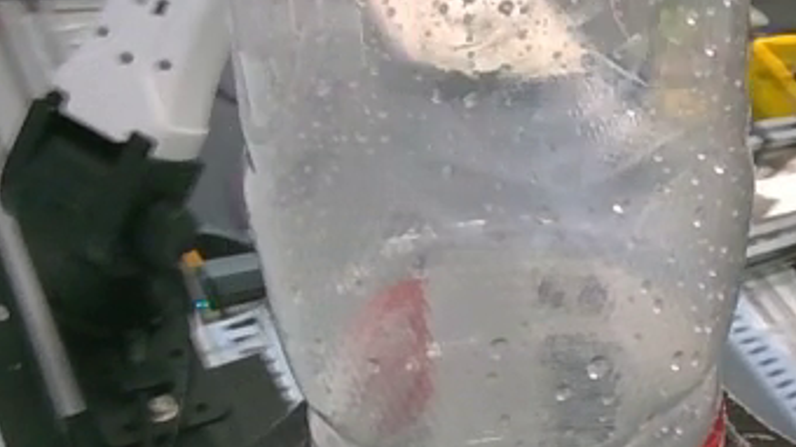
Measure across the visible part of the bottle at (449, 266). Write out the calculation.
Real span ≈ 4.8 cm
Edge pixels: (265, 270), (740, 261)
Apparent span = √((740 - 265)² + (270 - 261)²) = 475 px
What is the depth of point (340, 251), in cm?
8.5
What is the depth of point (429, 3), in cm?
7.8
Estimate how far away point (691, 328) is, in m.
0.091
